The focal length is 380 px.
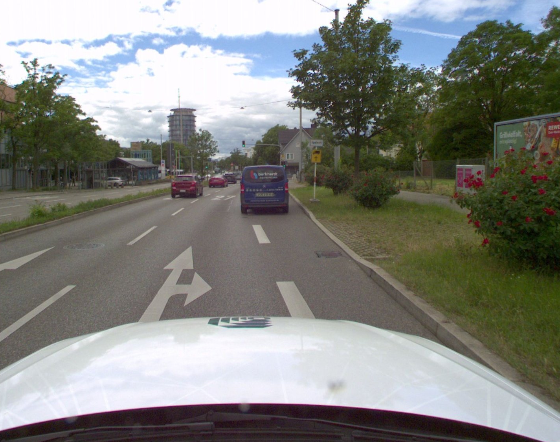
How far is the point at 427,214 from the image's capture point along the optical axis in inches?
497

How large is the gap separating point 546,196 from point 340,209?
30.4 feet

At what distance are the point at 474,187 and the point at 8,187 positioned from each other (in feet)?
188

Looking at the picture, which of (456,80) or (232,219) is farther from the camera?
(456,80)

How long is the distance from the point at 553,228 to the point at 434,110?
50251mm

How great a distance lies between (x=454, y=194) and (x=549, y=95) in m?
33.3

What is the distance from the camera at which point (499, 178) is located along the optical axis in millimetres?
5618

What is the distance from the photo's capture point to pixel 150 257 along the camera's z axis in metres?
6.96

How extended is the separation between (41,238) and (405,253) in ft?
26.3

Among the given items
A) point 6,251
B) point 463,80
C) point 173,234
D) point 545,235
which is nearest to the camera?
point 545,235

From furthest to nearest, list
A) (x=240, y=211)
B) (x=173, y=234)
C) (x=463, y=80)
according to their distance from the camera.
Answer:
(x=463, y=80) > (x=240, y=211) > (x=173, y=234)

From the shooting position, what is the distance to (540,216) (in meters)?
5.11

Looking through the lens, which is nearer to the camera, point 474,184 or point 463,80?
point 474,184

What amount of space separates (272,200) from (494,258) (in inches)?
337

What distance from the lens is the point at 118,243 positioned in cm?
827

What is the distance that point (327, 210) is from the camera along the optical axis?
14.0m

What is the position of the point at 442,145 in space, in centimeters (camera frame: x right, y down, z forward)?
(1775, -853, 4426)

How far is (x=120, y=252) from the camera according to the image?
23.7 feet

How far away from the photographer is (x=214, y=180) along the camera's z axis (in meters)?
41.2

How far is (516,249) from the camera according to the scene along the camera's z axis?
5.74 m

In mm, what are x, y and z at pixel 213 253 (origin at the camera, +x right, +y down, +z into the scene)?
(-1340, 618, 7424)

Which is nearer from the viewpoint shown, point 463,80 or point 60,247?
point 60,247

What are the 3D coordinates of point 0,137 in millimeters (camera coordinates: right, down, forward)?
(-31128, -8970, 38047)
